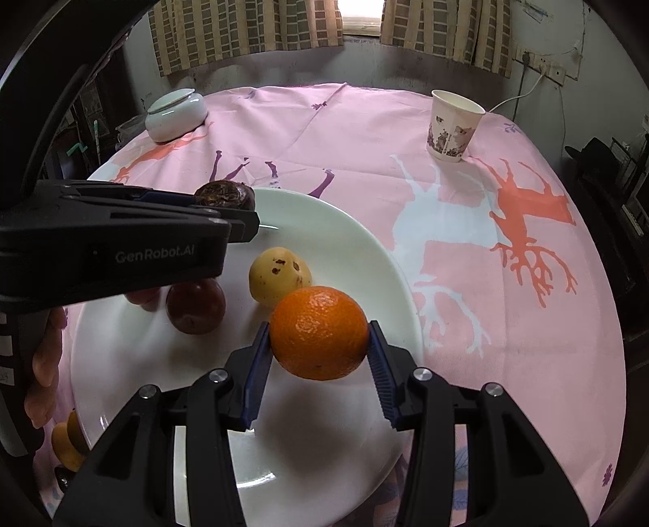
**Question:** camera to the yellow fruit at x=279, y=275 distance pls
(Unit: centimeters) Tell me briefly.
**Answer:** Seen from the camera, the yellow fruit at x=279, y=275 lies at a depth of 13.9 cm.

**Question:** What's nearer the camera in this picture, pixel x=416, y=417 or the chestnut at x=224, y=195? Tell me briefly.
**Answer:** Of pixel x=416, y=417 and the chestnut at x=224, y=195, the camera is closer to pixel x=416, y=417.

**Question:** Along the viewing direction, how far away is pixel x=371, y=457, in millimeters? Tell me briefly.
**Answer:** Pixel x=371, y=457 is at a depth of 94 mm.

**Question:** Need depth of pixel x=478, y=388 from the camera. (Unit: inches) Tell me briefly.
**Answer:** The camera sees pixel x=478, y=388 at a depth of 4.8 in.

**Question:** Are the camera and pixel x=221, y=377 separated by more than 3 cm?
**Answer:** Yep

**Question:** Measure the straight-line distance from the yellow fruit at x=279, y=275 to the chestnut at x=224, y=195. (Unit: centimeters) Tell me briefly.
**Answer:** distance from the yellow fruit at x=279, y=275 to the chestnut at x=224, y=195 is roughly 5.9 cm

